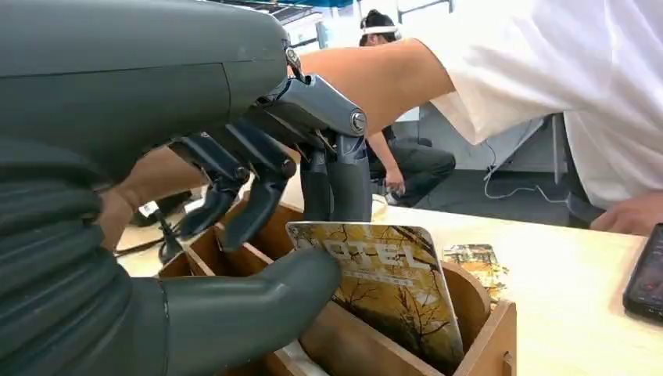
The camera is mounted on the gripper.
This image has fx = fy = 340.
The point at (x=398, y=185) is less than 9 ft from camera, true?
Yes.
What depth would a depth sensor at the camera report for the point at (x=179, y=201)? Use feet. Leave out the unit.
2.5
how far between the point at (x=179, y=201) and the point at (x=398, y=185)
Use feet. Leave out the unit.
4.0
